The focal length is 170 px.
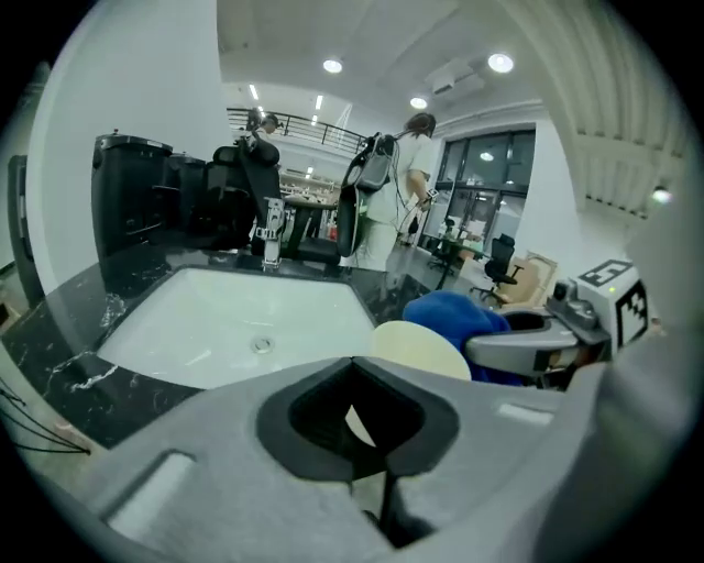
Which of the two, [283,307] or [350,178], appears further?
[350,178]

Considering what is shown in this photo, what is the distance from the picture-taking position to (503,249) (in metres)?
2.425

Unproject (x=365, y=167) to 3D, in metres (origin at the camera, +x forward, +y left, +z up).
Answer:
(0.827, -0.079, 0.622)

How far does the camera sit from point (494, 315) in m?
0.130

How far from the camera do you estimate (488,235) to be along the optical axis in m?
3.778

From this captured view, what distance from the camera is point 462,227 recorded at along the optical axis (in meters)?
4.490

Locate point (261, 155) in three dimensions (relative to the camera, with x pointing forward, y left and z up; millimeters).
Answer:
(802, 551, 753)

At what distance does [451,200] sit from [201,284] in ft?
21.019

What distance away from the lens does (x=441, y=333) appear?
5.52 inches

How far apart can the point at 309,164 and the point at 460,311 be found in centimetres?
624.5

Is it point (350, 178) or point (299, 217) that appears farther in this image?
point (350, 178)

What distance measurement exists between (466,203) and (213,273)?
19.921 feet

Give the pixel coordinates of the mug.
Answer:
(424, 350)

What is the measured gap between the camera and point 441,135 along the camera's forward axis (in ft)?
14.185

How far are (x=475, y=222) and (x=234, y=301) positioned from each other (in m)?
5.706

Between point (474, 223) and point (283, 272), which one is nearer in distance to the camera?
point (283, 272)

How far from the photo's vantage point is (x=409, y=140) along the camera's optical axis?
2.617 ft

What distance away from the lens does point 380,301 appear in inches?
15.43
